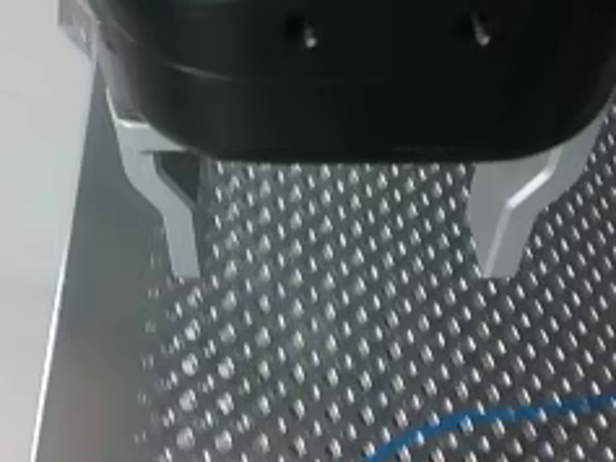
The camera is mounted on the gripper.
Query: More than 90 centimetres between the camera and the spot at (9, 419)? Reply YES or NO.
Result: NO
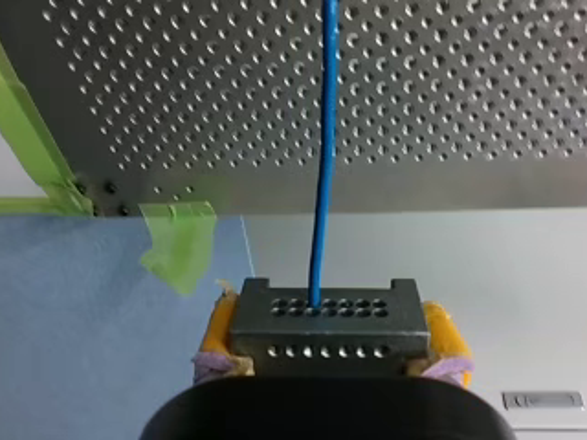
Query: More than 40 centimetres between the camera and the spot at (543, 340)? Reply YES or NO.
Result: YES
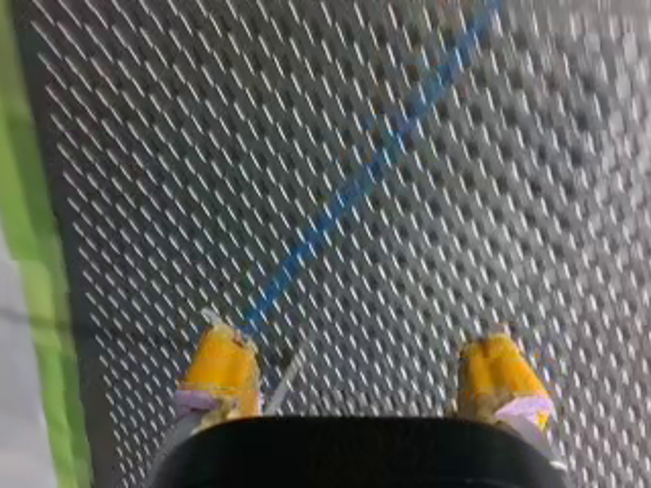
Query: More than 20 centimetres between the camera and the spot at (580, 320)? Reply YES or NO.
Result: YES
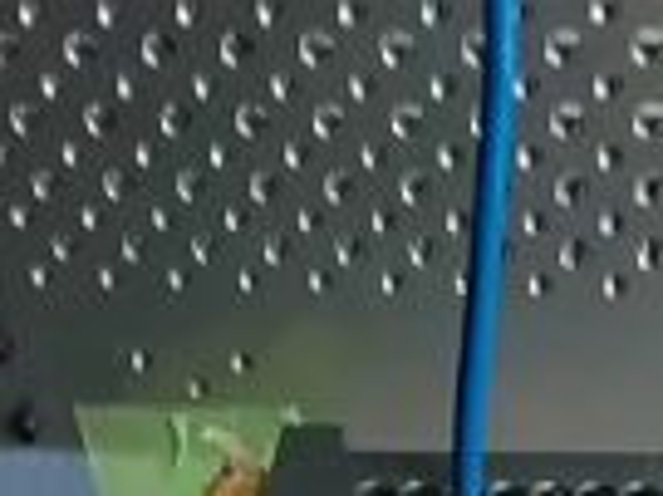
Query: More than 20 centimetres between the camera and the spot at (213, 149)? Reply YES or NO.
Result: YES
